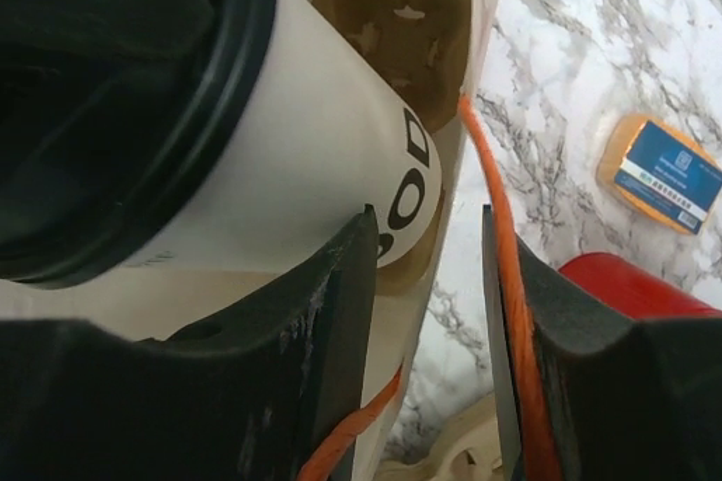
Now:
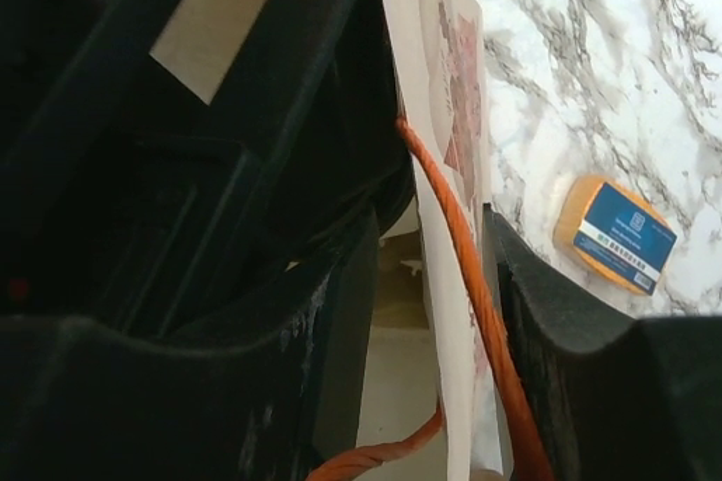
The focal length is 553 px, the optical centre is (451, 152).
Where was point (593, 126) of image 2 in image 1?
[640, 64]
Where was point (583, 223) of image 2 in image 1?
[625, 162]
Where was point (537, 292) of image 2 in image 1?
on the gripper
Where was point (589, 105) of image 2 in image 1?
[636, 43]
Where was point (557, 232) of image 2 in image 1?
[599, 170]
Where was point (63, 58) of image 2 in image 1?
moved
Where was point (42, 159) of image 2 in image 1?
moved
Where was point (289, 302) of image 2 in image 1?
on the gripper
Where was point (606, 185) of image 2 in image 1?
[649, 124]
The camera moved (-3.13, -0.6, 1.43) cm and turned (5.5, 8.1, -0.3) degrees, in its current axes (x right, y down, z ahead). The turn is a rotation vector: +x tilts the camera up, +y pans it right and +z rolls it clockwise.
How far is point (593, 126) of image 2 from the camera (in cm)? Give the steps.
Match in image 1: (640, 64)
Lens distortion: small
Corrected for the turn = (640, 64) rotated by (-5.5, -8.1, 0.3) degrees = (555, 121)
Parallax in x = 555 - 593 = -38 px
Pixels from centre = 555 - 451 = 104 px
Depth = (focal length * move right - pixels from centre * move ahead) / parallax = (553 * (-3.13) - 104 * 1.43) / (-38) = (-1730.89 - 148.72) / (-38) = -1879.61 / (-38) = 49.5 cm
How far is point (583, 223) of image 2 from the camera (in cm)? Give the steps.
Match in image 1: (625, 162)
Lens distortion: small
Corrected for the turn = (625, 162) rotated by (-5.5, -8.1, 0.3) degrees = (543, 215)
Parallax in x = 543 - 583 = -40 px
Pixels from centre = 543 - 451 = 92 px
Depth = (focal length * move right - pixels from centre * move ahead) / parallax = (553 * (-3.13) - 92 * 1.43) / (-40) = (-1730.89 - 131.56) / (-40) = -1862.45 / (-40) = 46.6 cm
